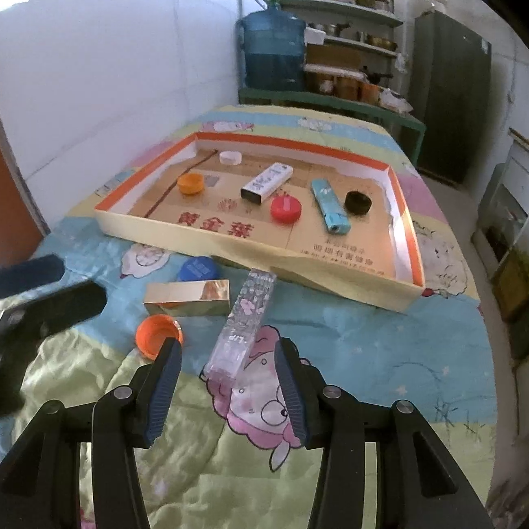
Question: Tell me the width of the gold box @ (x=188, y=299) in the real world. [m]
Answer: roughly 0.025 m

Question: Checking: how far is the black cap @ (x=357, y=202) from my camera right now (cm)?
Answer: roughly 24.1 cm

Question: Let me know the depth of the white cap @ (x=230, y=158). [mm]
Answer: roughly 311 mm

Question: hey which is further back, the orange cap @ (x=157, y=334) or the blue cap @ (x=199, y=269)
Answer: the blue cap

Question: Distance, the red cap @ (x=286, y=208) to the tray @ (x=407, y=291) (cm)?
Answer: roughly 13.2 cm

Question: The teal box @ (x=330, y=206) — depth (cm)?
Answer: roughly 23.0 cm

